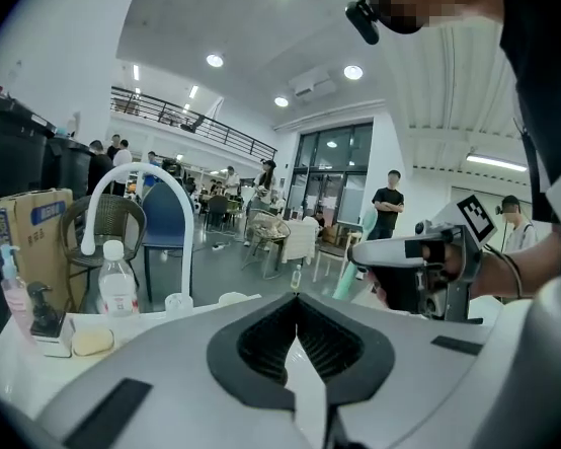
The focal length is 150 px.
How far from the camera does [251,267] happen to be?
1.915 m

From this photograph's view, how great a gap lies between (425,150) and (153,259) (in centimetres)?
483.4

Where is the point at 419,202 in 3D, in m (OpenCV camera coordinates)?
(3.560, -0.538, 3.008)

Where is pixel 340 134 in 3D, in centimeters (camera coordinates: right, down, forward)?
(229.3, -349.1, 506.5)

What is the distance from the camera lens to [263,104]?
563.5 centimetres

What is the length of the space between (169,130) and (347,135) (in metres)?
6.431

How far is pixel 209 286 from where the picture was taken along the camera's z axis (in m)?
1.313

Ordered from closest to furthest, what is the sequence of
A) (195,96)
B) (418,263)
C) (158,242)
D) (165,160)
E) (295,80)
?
1. (418,263)
2. (158,242)
3. (165,160)
4. (295,80)
5. (195,96)

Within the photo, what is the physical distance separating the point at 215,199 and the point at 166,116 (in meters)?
4.531

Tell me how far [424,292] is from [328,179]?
5.753 metres

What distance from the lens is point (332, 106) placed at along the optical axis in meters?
4.518

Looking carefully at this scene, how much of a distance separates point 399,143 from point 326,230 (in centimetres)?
291.9

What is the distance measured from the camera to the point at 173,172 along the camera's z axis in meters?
1.788

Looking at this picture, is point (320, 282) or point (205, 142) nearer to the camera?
point (320, 282)

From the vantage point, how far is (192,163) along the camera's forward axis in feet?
17.201

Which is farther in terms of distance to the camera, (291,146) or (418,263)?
(291,146)

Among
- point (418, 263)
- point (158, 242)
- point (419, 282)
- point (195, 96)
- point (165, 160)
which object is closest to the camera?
point (418, 263)

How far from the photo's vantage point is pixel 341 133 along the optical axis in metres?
5.032

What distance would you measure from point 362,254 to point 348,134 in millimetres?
6277

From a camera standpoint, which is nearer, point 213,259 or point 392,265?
point 392,265

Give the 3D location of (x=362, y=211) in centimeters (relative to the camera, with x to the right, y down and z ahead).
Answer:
(236.6, -37.0, 406.8)

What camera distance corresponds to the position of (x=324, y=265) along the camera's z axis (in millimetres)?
2385

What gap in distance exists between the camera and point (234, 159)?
5.869 meters
